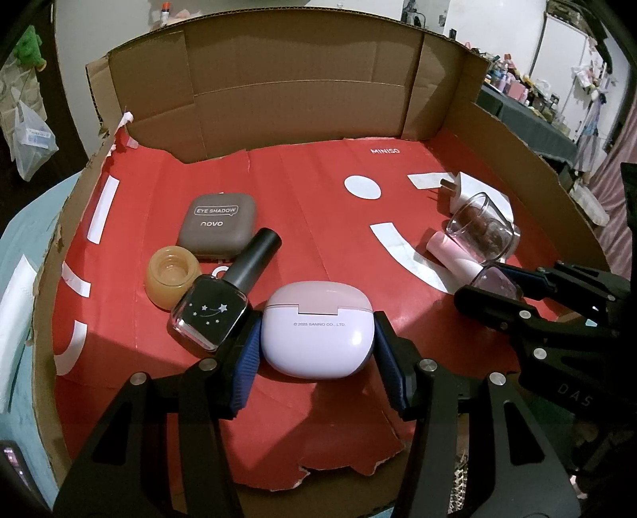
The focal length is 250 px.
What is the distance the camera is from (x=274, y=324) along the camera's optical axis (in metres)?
0.101

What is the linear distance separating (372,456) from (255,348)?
0.071m

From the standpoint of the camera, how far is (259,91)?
17.4cm

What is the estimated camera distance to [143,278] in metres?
0.119

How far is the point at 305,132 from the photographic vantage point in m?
0.222

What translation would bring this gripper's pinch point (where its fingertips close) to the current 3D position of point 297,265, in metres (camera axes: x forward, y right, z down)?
(0.018, -0.011, -0.028)

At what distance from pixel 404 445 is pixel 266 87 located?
0.261 m

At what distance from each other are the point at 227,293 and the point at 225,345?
2.9 cm

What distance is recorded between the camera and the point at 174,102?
15.3 centimetres

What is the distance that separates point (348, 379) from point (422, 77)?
0.911 ft

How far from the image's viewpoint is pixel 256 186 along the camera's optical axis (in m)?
0.189

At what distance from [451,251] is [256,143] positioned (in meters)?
0.194

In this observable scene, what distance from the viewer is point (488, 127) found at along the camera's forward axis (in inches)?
7.47

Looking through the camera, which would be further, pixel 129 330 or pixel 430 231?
pixel 430 231

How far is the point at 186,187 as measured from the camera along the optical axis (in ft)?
0.600

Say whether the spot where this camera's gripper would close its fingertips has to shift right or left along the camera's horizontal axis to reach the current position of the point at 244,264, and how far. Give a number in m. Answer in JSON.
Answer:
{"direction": "left", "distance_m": 0.038}

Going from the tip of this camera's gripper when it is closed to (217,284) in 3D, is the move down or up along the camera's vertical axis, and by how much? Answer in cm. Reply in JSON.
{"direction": "up", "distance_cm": 2.0}

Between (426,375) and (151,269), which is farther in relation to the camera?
(151,269)

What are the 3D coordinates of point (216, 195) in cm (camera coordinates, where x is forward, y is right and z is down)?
(15.6, -6.8, -4.1)

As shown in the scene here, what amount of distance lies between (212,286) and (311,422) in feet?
0.273

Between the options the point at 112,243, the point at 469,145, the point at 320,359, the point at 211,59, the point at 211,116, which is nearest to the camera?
the point at 320,359

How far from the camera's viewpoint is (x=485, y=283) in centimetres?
12.7

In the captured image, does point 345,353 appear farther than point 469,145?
No

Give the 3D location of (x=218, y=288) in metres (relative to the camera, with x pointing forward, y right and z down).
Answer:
(0.114, -0.048, 0.017)

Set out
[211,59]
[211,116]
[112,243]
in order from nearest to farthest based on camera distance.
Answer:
[112,243] < [211,59] < [211,116]

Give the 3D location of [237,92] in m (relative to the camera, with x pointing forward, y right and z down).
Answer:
(0.169, -0.067, -0.138)

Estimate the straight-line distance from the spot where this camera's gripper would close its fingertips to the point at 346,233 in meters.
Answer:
0.064
